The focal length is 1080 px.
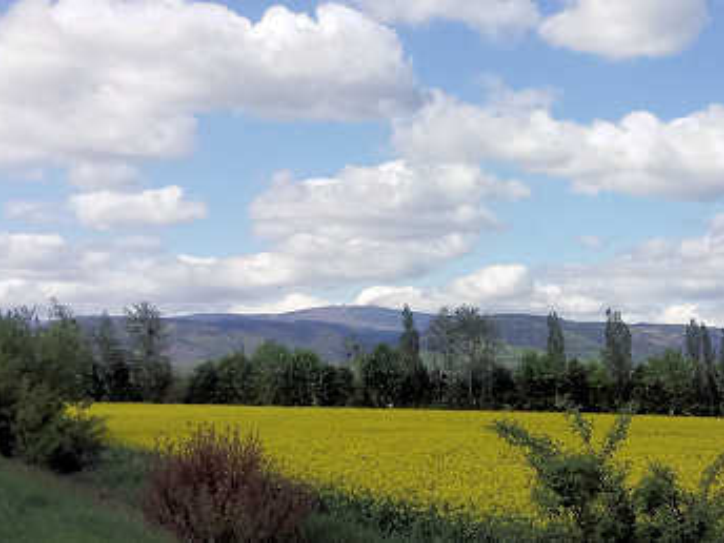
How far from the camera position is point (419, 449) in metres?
30.9

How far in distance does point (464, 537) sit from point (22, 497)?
7378mm

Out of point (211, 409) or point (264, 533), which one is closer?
point (264, 533)

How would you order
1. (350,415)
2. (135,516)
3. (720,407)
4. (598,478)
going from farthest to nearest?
(720,407) → (350,415) → (135,516) → (598,478)

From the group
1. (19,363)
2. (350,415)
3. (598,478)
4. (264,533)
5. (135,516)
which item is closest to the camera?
(598,478)

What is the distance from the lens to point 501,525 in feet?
51.5

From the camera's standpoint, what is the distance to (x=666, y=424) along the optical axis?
153ft

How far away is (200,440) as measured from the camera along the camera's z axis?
15304 millimetres

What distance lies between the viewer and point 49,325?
106 feet

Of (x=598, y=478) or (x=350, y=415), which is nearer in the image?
(x=598, y=478)

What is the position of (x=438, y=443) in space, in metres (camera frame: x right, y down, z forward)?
(2.40, 5.32, 33.47)

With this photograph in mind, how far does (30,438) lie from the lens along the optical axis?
27.9 meters

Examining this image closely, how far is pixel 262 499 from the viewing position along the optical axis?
14395 mm

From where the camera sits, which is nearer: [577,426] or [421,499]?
[577,426]

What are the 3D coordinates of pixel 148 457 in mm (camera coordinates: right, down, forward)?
(-5547, 4933, 29789)

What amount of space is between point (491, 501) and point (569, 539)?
8.12 metres

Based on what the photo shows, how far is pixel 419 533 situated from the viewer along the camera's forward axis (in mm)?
16876

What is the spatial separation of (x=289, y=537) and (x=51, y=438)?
14.0 metres

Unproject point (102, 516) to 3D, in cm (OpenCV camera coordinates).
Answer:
(-371, 356, 1645)

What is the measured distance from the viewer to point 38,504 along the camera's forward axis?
18362 mm

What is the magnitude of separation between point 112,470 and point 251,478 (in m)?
13.9

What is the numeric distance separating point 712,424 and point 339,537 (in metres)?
35.5

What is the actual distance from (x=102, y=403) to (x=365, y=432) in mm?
38099
